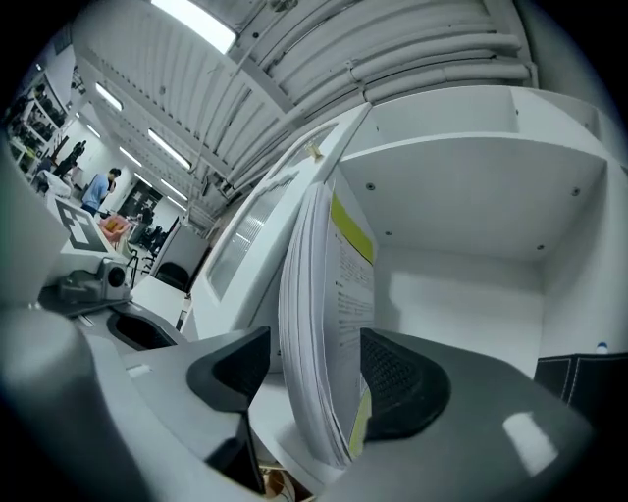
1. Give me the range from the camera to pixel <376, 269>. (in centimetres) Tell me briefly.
Estimated at 34.2 cm.
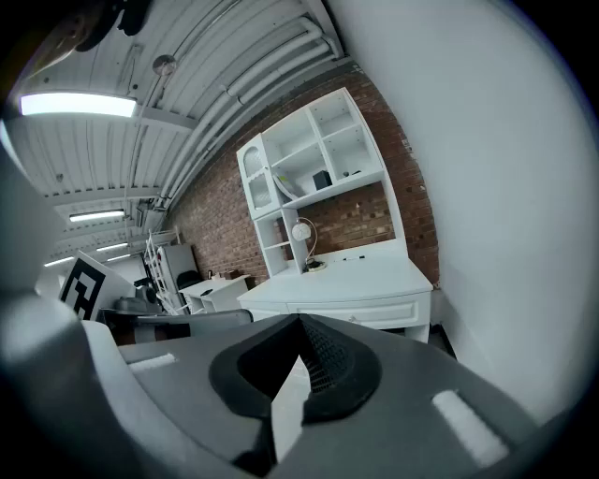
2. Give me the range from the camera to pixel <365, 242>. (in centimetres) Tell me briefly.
Estimated at 106.2 cm.
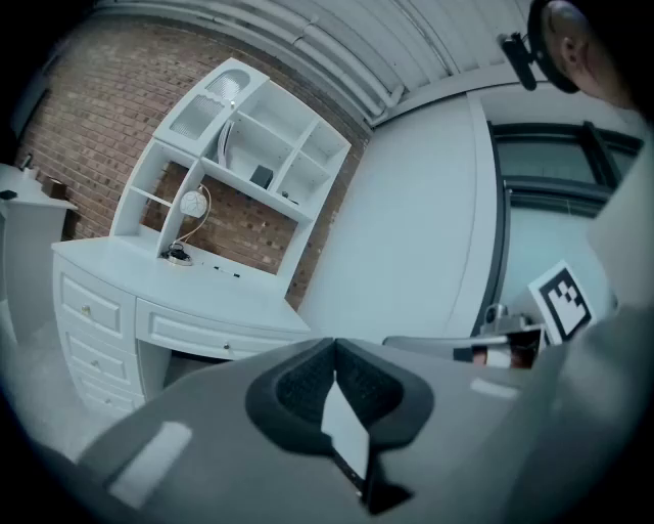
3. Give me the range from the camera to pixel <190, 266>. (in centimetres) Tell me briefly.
Estimated at 63.9 cm.
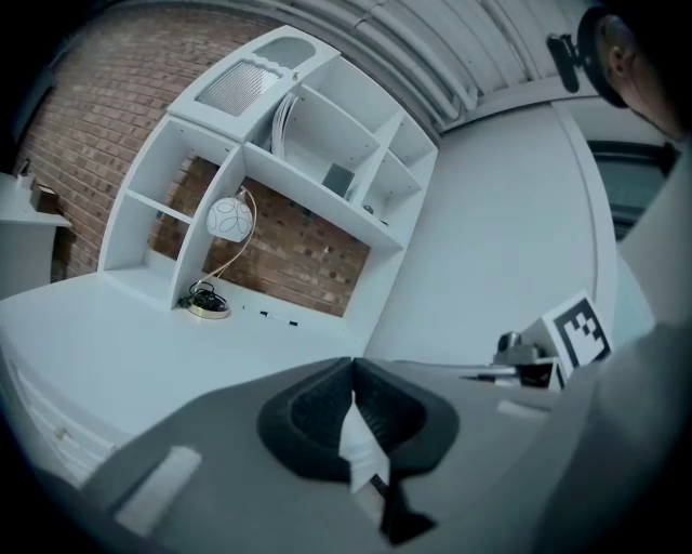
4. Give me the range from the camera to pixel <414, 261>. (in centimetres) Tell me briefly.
Estimated at 103.1 cm.
